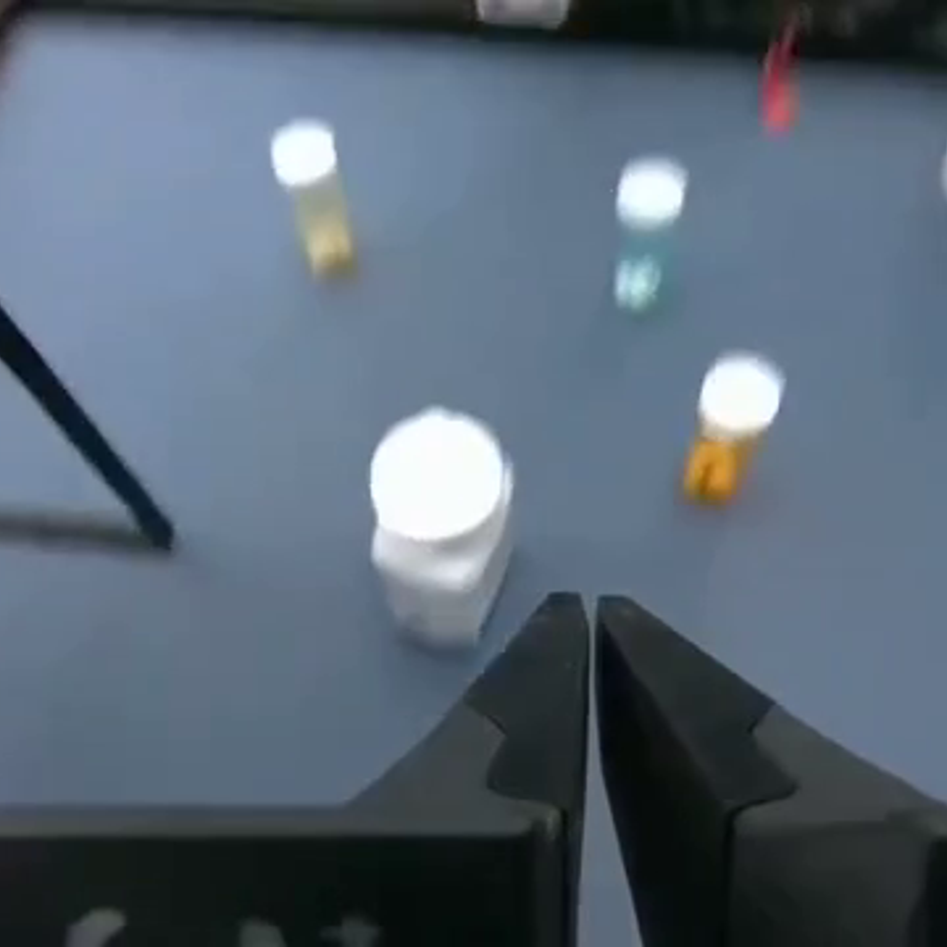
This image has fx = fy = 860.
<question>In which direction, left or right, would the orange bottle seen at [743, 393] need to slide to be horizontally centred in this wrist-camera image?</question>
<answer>left</answer>
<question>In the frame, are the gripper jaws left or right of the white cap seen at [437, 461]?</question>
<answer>right</answer>
